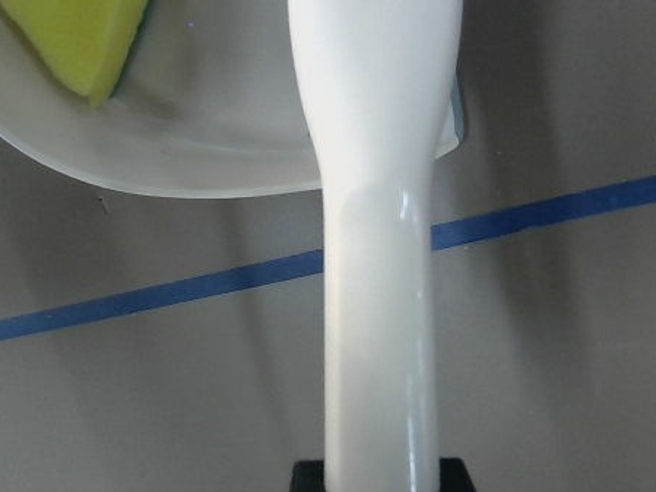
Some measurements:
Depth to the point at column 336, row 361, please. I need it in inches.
5.6
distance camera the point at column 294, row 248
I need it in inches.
11.0
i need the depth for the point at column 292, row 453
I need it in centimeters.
30.2
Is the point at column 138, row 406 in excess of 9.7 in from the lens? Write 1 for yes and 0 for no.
1
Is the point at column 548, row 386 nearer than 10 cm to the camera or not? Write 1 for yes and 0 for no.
0
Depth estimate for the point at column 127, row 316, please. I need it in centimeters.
30.2
